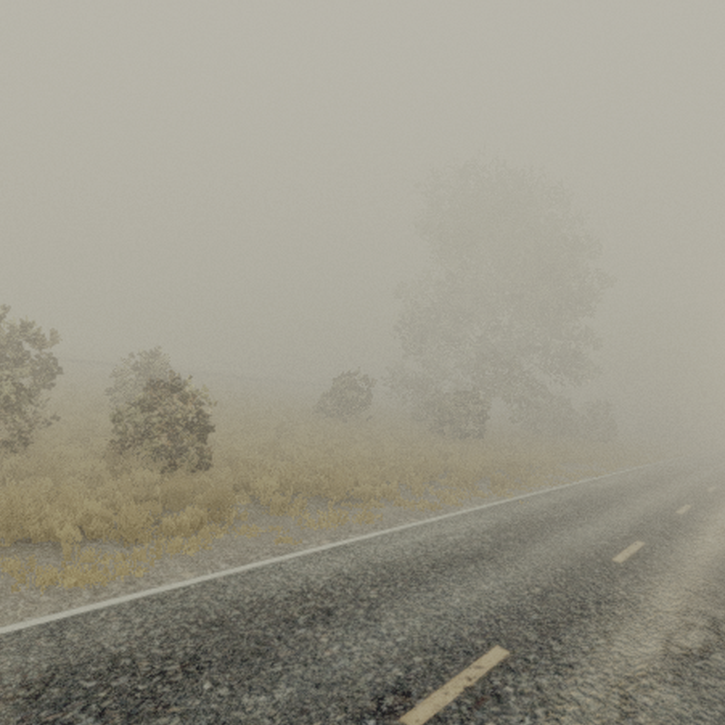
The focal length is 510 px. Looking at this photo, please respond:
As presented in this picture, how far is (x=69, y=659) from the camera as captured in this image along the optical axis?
4700 millimetres

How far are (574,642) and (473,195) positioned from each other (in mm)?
32902

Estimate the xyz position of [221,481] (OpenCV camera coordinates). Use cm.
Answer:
(-351, 299, 1266)

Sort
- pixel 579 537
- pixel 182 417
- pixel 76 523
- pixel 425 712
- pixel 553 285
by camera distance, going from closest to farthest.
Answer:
1. pixel 425 712
2. pixel 76 523
3. pixel 579 537
4. pixel 182 417
5. pixel 553 285

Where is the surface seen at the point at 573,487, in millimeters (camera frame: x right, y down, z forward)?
(7447, 4476, 17997)

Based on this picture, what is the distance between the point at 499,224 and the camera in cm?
3388

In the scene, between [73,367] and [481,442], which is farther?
[73,367]

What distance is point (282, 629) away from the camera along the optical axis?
18.7 feet

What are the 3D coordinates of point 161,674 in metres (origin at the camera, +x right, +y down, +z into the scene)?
(-1.85, 2.89, 4.63)

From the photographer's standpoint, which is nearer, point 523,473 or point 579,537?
point 579,537

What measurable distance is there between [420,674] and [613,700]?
2026mm

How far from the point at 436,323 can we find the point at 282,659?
33726 mm

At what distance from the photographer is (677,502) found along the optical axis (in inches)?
686

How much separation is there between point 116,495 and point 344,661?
6.57 m

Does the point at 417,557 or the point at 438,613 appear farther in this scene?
the point at 417,557

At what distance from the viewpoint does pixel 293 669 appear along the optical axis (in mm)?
4942

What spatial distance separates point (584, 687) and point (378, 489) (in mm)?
8139

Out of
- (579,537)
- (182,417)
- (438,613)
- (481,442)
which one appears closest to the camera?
(438,613)

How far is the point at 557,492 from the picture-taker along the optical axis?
1664cm

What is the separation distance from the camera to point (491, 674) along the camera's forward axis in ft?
17.4

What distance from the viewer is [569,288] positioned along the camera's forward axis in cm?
3294
